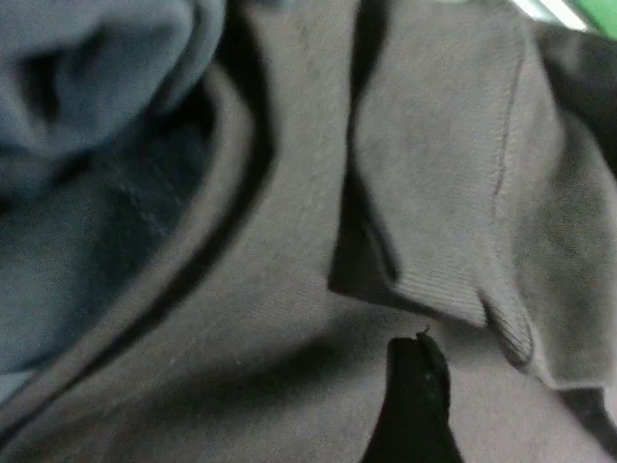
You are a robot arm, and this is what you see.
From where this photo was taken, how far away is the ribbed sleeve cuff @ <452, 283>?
Approx. 0.136 m.
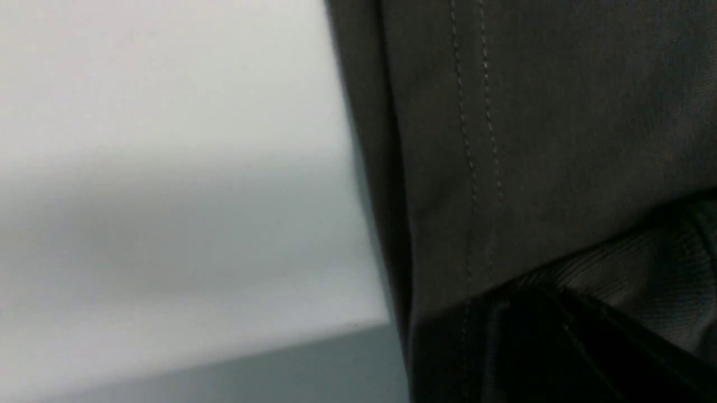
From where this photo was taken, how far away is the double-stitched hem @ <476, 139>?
Approx. 0.111 m.
